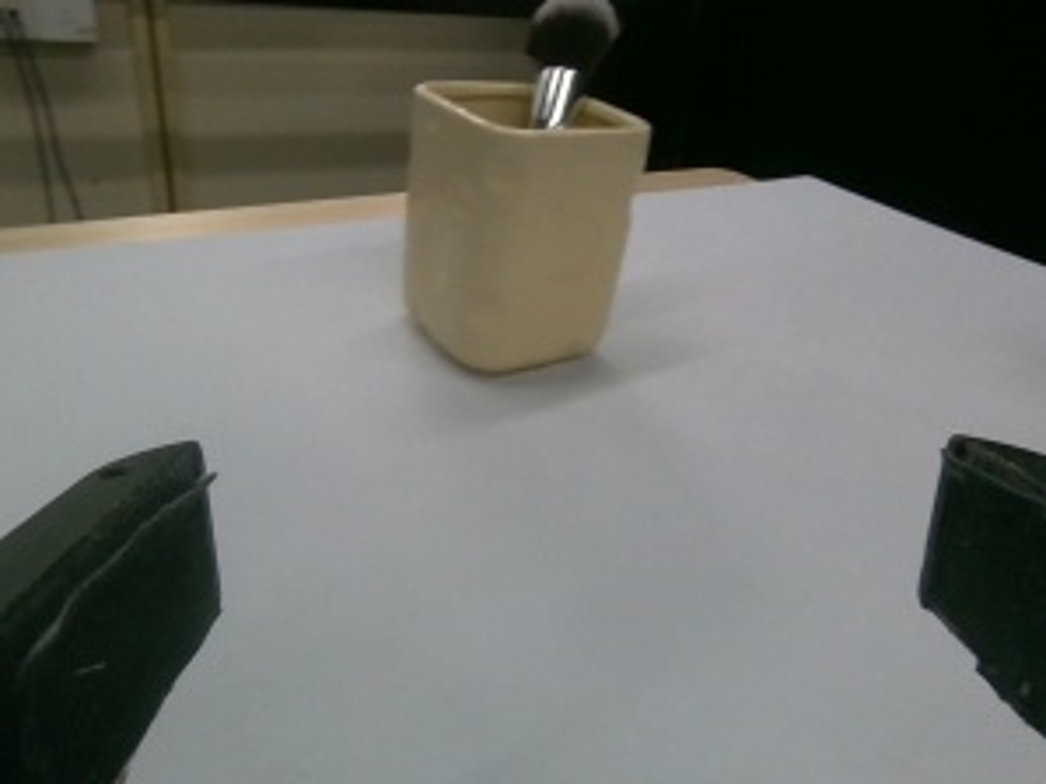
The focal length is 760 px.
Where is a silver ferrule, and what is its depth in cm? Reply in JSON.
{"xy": [557, 85], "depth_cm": 33.6}
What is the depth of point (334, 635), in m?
0.21
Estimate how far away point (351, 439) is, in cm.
29.1
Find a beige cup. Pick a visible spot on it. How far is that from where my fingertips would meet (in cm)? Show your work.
Where the fingertips would meet: pixel (558, 470), depth ≈ 11.4 cm
Beige cup: pixel (516, 190), depth ≈ 28.8 cm
Ahead = object depth − fingertip depth = 28.8 − 11.4 = 17.4 cm
Right of the fingertips ≈ -0.1 cm
Down from the fingertips ≈ -9.5 cm
Total distance = √(ahead² + right² + down²) = √(17.4² + (-0.1)² + (-9.5)²) = 19.8 cm
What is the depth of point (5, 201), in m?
1.28
